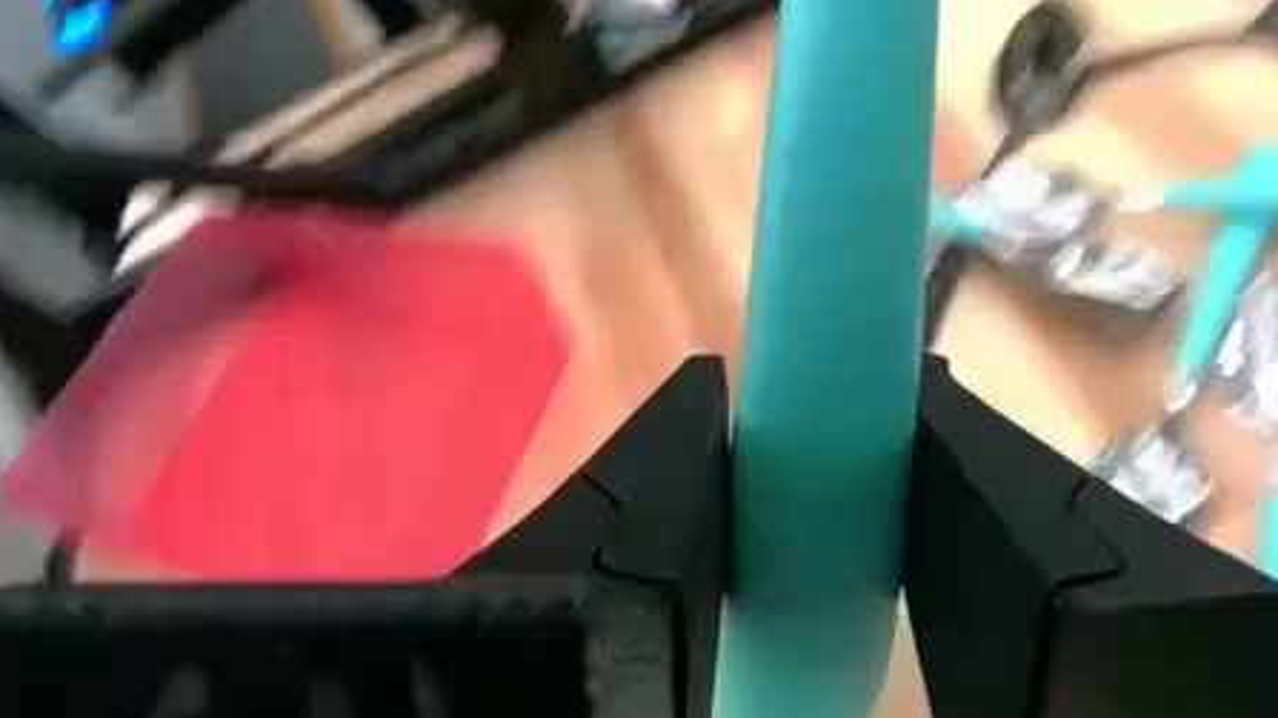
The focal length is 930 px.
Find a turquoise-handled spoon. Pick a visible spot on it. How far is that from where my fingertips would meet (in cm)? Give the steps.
Where the fingertips would meet: at (811, 398), depth ~ 10.9 cm
Turquoise-handled spoon: at (836, 153), depth ~ 8.3 cm
Forward = object depth - fingertip depth = 8.3 - 10.9 = -2.6 cm
Right of the fingertips ~ 0.0 cm
Down from the fingertips ~ -2.6 cm
Straight-line distance = sqrt(forward**2 + right**2 + down**2) = sqrt((-2.6)**2 + 0.0**2 + (-2.6)**2) = 3.7 cm
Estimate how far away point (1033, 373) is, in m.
0.378
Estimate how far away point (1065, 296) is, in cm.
38.9
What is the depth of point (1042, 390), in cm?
37.2
